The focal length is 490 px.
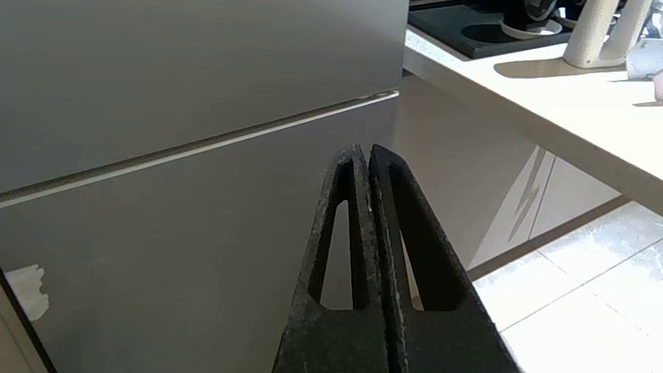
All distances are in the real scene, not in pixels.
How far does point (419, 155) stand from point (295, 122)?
1.241ft

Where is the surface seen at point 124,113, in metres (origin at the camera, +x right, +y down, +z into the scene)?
(-0.251, -0.088, 0.590)

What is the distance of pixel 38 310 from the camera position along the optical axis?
0.67 meters

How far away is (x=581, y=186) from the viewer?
147.9 centimetres

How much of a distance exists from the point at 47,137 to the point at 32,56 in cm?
9.6

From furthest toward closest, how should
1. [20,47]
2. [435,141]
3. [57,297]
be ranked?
1. [435,141]
2. [57,297]
3. [20,47]

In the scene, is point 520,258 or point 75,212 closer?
point 75,212

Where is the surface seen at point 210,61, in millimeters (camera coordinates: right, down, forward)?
(-152, -156, 612)

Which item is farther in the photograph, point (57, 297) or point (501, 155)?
point (501, 155)

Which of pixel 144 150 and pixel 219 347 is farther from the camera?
pixel 219 347

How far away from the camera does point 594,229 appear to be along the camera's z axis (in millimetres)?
1640

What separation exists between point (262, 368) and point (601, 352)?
0.91m

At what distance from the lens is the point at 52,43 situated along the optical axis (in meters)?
0.51

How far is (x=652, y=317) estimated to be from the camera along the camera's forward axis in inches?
54.98

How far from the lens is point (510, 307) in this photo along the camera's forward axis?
1412 mm

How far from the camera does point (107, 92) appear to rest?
0.57 m

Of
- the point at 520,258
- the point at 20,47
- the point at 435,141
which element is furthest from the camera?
the point at 520,258

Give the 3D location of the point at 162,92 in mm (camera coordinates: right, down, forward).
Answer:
(-208, -115, 602)

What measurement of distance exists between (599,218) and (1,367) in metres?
1.70

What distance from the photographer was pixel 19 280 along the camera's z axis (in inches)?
24.93

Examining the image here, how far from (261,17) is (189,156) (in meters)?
0.21

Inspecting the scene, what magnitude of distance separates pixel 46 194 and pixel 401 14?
0.54 m

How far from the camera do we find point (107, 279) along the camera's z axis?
2.304 ft
